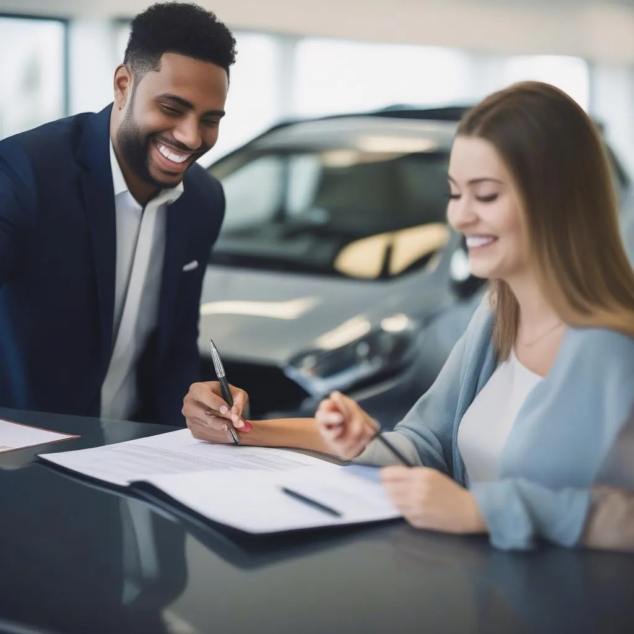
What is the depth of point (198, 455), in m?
1.893
